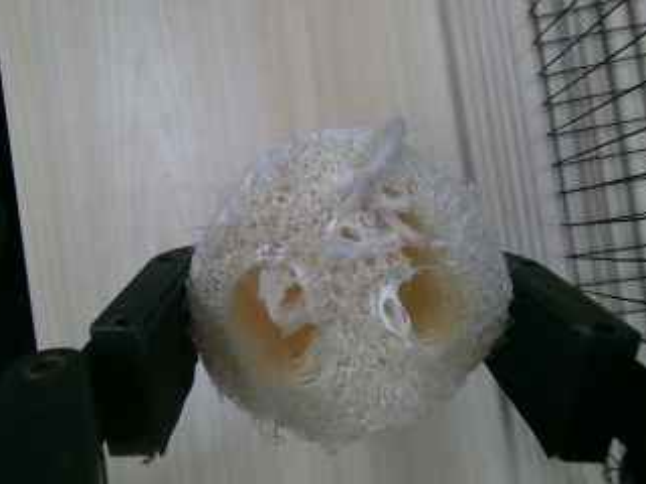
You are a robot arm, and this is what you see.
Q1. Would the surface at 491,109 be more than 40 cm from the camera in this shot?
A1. No.

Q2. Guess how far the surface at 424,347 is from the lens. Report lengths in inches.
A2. It's about 3 in away.

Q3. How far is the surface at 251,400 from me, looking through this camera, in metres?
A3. That's 0.08 m.

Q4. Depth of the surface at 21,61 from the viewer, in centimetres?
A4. The surface at 21,61 sits about 20 cm away.

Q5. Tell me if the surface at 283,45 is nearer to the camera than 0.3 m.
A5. Yes.

